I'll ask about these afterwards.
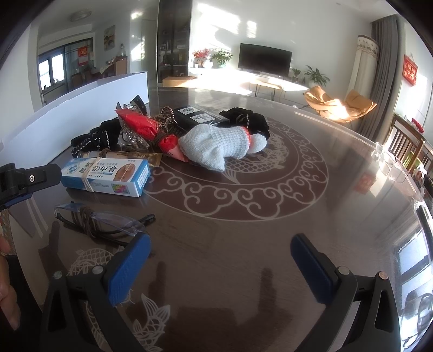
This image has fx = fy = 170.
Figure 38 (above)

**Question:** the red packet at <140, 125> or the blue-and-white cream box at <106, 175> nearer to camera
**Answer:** The blue-and-white cream box.

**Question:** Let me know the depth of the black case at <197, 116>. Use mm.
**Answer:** 256 mm.

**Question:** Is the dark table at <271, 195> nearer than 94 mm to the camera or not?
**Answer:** No.

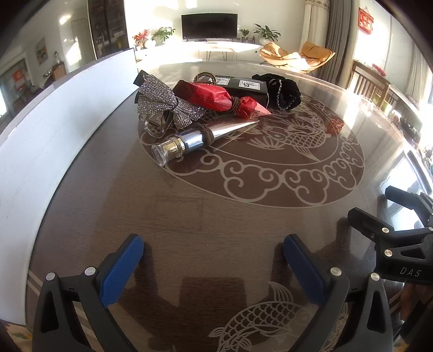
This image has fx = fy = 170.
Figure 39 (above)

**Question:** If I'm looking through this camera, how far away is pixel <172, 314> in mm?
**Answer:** 83 mm.

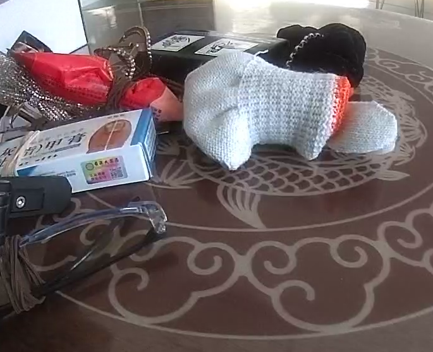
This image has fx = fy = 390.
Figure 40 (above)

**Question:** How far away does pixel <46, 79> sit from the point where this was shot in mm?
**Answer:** 206 mm.

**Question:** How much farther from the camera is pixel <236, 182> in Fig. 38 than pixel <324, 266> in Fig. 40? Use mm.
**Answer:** 56 mm.

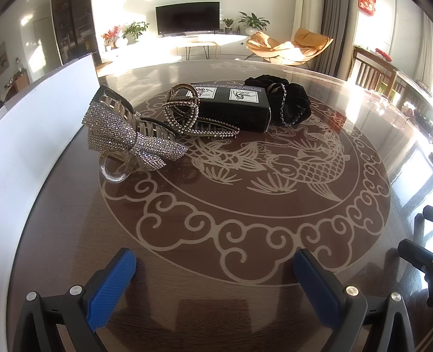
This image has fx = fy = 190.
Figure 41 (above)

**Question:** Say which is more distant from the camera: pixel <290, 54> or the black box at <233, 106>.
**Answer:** Pixel <290, 54>.

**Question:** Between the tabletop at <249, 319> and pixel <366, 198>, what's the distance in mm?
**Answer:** 156 mm.

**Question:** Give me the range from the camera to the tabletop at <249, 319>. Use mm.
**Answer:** 82 mm.

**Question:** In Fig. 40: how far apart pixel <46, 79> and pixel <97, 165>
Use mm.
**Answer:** 68 mm.

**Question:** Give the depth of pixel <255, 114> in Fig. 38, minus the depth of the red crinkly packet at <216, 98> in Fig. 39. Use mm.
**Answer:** 99 mm.

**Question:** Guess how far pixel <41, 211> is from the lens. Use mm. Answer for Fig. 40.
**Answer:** 169 mm.

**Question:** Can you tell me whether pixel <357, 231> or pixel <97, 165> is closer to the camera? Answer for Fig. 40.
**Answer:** Pixel <357, 231>.

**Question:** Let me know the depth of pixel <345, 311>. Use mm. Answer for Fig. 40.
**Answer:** 122 mm.

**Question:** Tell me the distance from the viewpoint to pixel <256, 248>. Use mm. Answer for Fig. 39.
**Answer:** 110 mm.

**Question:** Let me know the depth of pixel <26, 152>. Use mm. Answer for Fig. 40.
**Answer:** 199 mm.

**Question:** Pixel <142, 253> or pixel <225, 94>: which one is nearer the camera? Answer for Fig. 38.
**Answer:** Pixel <142, 253>.

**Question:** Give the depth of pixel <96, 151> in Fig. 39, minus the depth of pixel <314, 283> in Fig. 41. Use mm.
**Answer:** 103 mm.

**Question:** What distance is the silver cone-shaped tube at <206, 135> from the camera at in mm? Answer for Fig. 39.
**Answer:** 151 mm.

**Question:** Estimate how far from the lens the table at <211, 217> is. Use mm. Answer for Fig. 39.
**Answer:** 125 mm.

